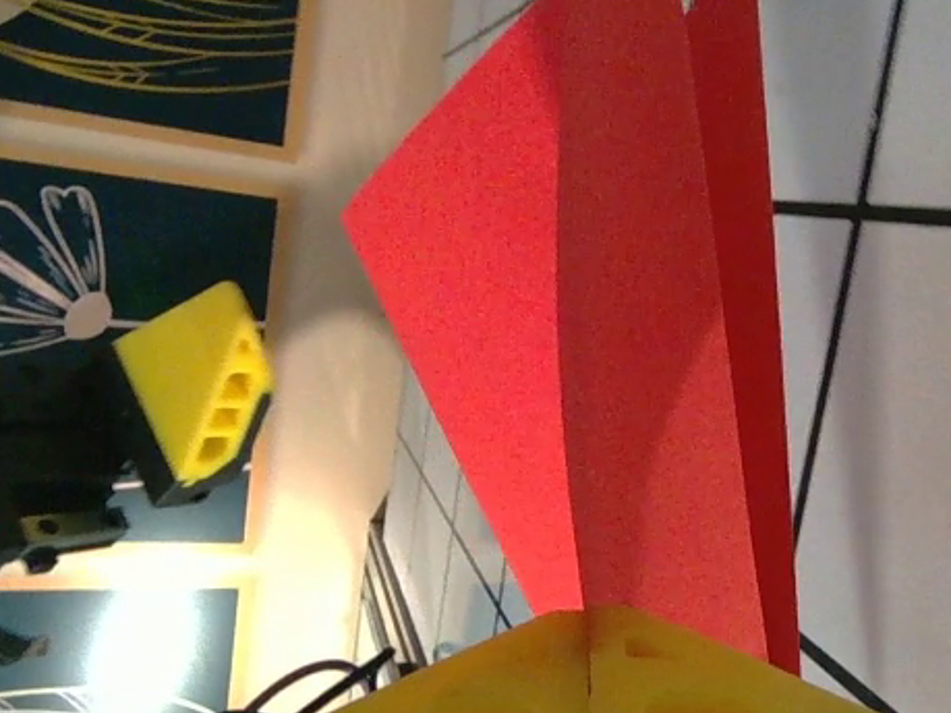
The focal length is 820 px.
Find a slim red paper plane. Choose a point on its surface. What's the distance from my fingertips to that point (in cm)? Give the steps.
Where the fingertips would meet: at (585, 652), depth ≈ 9.3 cm
Slim red paper plane: at (620, 309), depth ≈ 10.7 cm
Ahead = object depth - fingertip depth = 10.7 - 9.3 = 1.4 cm
Right of the fingertips ≈ 0.5 cm
Down from the fingertips ≈ -4.0 cm
Total distance = sqrt(ahead^2 + right^2 + down^2) = sqrt(1.4^2 + 0.5^2 + (-4.0)^2) = 4.3 cm
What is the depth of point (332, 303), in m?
0.712
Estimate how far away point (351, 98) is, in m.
0.687
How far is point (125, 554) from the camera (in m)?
0.690
